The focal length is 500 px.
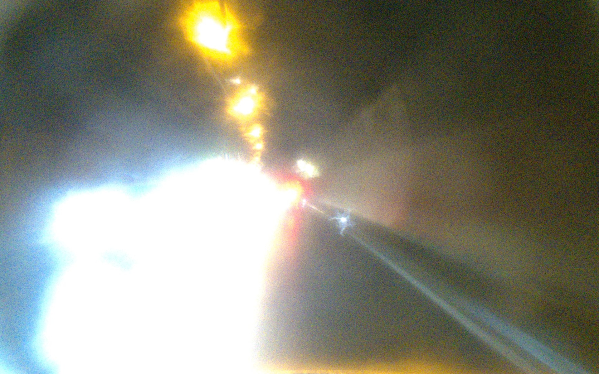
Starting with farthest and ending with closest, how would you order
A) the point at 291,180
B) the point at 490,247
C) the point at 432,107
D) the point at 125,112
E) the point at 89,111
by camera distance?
the point at 291,180 → the point at 125,112 → the point at 89,111 → the point at 432,107 → the point at 490,247

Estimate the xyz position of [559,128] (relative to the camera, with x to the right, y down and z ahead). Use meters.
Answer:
(3.55, -0.74, 7.00)

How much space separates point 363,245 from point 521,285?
6444 millimetres

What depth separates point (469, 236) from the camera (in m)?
10.4

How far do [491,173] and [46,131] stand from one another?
1138 centimetres

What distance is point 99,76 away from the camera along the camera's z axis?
15.5 metres

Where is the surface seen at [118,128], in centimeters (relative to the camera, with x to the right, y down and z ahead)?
(-711, -201, 1928)

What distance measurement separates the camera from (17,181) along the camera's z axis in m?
12.5

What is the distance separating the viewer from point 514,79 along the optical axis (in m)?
8.22

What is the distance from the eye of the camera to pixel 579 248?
6.35 m

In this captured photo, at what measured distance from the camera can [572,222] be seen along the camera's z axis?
664cm

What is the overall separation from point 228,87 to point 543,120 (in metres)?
12.4

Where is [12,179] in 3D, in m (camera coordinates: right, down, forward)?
(-7.06, -0.11, 12.18)

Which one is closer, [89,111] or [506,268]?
[506,268]

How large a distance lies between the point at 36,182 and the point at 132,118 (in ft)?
25.3

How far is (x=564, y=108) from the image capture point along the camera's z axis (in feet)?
22.8

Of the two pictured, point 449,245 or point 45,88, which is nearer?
point 449,245

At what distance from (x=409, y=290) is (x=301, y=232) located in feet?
68.3

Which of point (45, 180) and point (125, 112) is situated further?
point (125, 112)

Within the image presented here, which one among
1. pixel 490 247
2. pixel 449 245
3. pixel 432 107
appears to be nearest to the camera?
pixel 490 247

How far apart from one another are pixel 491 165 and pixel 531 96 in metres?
1.76

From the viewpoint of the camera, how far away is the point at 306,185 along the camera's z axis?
94.2ft

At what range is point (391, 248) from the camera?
453 inches
